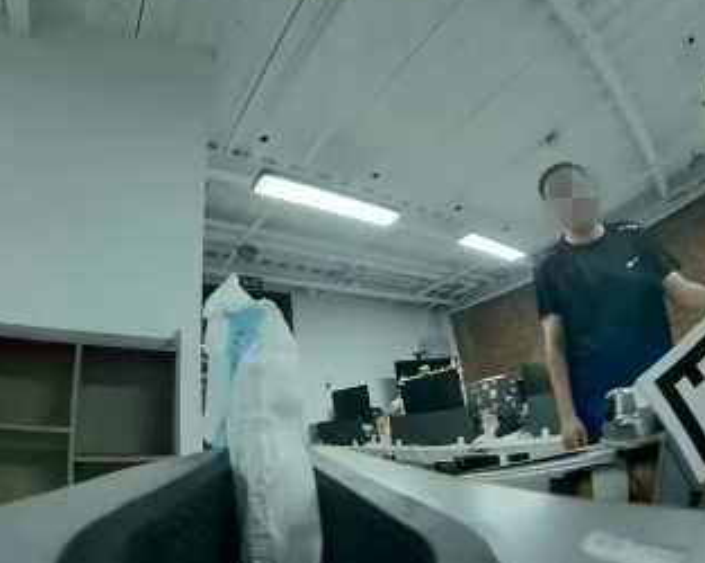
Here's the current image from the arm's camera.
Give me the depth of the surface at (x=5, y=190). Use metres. 0.63 meters or so.
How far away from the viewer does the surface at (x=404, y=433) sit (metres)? Maybe 2.47 meters.
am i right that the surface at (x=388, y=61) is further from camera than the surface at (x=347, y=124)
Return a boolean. false
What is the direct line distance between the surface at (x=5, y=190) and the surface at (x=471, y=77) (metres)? Somewhere around 2.35 meters.
